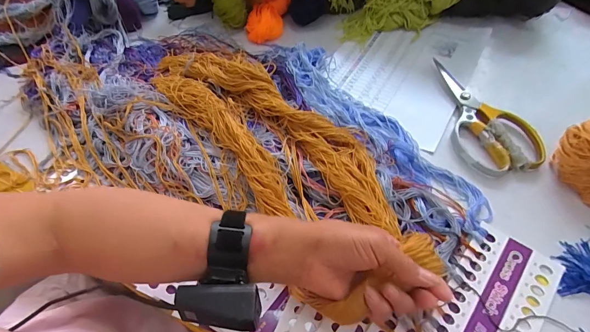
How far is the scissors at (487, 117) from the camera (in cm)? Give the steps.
Edge pixels: (435, 67), (543, 141)
Real size parallel to the image plane ~ 18.1 cm
Size in pixels = sqrt((543 - 435)**2 + (141 - 67)**2) = 131 px
Focal length ~ 330 px
Distance from the camera = focal length * real size / size in pixels = 330 * 18.1 / 131 = 45.6 cm
